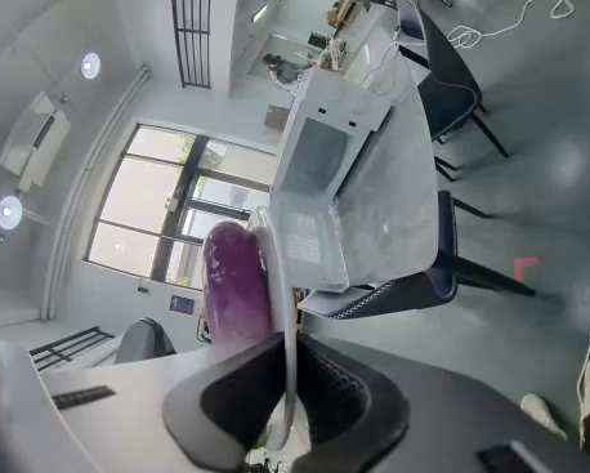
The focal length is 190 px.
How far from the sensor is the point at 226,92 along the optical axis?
12.262ft

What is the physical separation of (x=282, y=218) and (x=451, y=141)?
1247 mm

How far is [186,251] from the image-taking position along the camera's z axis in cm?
362.9

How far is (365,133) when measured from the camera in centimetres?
56.1

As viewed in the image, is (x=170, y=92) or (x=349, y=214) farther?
(x=170, y=92)

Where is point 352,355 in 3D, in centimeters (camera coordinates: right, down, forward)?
(2.6, 5.3, 7.7)

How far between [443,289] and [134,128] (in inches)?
231.17

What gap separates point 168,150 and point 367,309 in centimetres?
495.8

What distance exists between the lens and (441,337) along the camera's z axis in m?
0.788

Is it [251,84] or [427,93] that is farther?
[251,84]

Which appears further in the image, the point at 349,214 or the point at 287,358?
the point at 349,214

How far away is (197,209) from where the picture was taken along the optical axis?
148.75 inches

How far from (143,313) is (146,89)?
515.1 cm

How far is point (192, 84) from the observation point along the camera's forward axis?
3642mm

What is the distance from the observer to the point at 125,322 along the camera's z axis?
290.3 centimetres

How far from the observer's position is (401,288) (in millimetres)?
377

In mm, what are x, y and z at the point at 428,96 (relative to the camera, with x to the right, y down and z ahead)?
(543, -580, 607)
